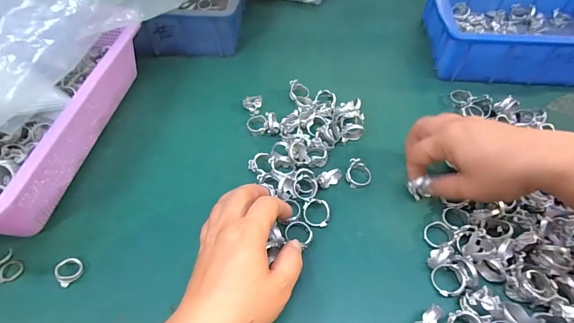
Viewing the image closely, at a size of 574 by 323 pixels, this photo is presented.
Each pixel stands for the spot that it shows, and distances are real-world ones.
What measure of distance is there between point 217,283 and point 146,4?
0.352 meters

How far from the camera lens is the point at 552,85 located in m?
0.410

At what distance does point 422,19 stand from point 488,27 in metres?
0.093

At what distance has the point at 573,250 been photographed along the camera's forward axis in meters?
0.286

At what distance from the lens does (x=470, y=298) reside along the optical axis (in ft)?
0.858

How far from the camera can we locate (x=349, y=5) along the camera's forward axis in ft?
1.757

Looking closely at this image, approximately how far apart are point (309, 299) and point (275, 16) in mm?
438

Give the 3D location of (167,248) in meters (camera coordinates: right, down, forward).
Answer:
(-0.114, 0.084, 0.308)

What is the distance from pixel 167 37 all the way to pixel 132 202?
241 mm

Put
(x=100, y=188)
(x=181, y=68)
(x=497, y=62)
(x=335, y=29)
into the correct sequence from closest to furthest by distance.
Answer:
1. (x=100, y=188)
2. (x=497, y=62)
3. (x=181, y=68)
4. (x=335, y=29)

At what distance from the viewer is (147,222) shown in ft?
1.038

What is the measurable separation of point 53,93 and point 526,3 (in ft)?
2.092

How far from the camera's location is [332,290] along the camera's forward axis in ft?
0.912

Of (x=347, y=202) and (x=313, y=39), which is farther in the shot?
(x=313, y=39)

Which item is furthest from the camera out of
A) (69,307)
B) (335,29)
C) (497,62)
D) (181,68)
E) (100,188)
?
(335,29)

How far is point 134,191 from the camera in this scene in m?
0.335

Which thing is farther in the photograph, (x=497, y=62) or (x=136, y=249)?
(x=497, y=62)

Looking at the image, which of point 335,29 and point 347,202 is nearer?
point 347,202

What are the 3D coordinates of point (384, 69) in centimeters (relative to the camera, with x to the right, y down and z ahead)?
(13.2, -12.5, 43.7)

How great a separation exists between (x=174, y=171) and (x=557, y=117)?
449 mm

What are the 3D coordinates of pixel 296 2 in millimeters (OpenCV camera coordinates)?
(16, -266, 540)

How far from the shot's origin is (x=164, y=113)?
0.391 meters

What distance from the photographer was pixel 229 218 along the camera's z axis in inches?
9.82
